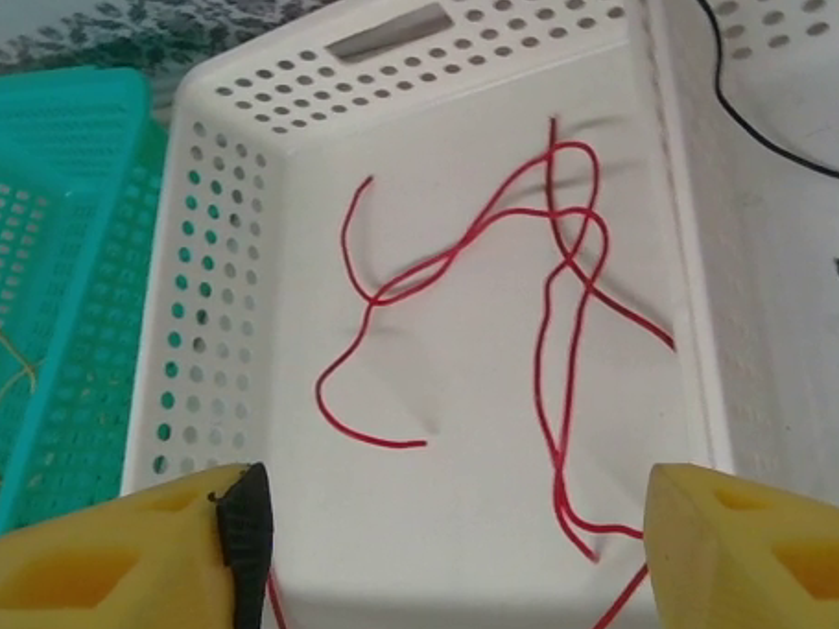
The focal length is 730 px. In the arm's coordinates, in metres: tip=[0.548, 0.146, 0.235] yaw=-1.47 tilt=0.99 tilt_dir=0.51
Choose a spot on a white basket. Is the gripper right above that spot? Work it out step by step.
White basket: at (412, 554)
Spot straight below the gripper: (754, 530)
Gap right in the image ≈ -0.148 m
Gap up in the image ≈ -0.007 m
Image right, in the arm's axes = (cos(yaw), sin(yaw)) = (cos(-1.47), sin(-1.47)) = (0.101, -0.995)
Image up, in the arm's axes = (-sin(yaw), cos(yaw)) = (0.995, 0.101)
Move = gap right · image right + gap up · image up = -0.148 · (0.101, -0.995) + (-0.007) · (0.995, 0.101) = (-0.022, 0.147) m
Target = tip + move = (0.548, 0.146) + (-0.022, 0.147) = (0.526, 0.293) m
Distance to move = √((-0.022)² + 0.147²) = 0.149 m
Lined up (within 0.02 m)? 0.149 ≥ 0.02, so no
